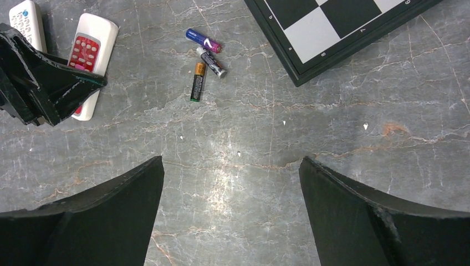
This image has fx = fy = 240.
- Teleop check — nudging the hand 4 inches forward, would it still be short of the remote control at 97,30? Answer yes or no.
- Yes.
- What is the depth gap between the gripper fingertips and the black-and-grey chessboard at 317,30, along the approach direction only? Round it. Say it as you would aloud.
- Five inches.
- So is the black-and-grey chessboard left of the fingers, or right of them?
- Right.
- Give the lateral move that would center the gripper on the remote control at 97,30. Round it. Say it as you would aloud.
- Left: seven inches.
